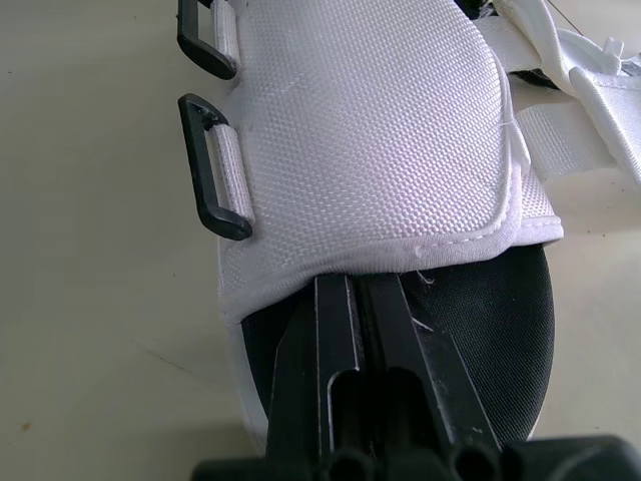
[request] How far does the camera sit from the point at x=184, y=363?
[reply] 102 millimetres
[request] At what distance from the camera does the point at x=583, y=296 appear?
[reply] 153 millimetres
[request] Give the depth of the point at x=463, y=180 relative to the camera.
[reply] 92 millimetres
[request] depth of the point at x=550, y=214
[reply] 113 millimetres
